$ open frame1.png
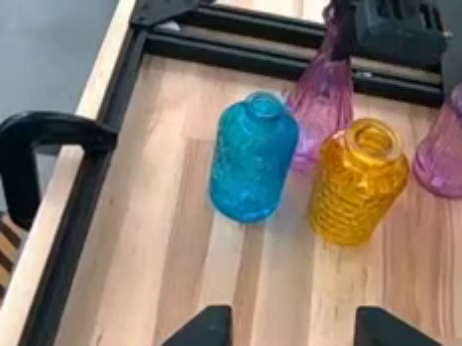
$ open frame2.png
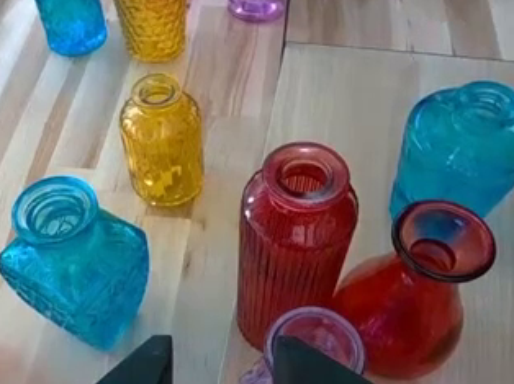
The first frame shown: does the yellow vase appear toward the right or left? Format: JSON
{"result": "right"}
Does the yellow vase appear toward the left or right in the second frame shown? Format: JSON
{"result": "left"}
